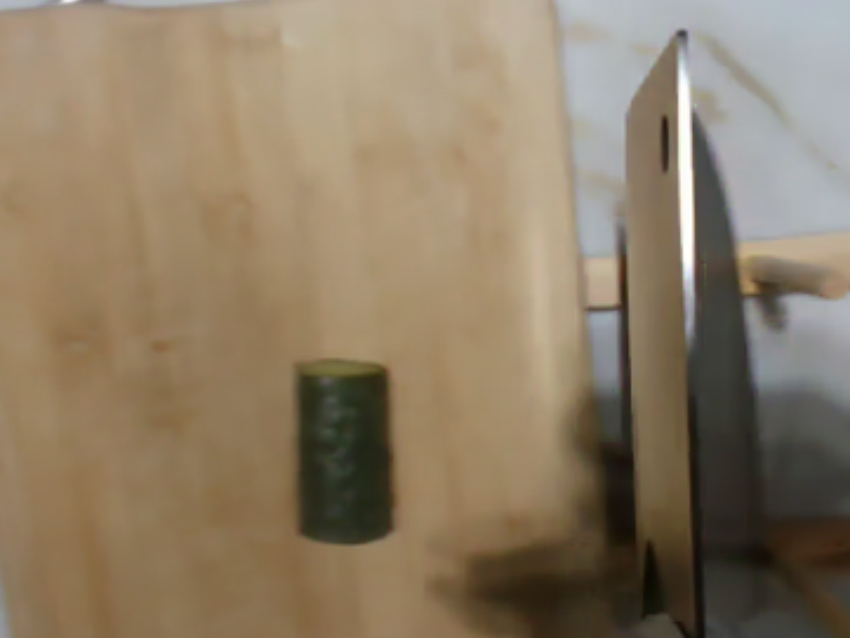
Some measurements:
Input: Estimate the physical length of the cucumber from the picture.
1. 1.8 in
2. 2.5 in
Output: 2
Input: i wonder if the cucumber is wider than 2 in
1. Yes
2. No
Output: 2
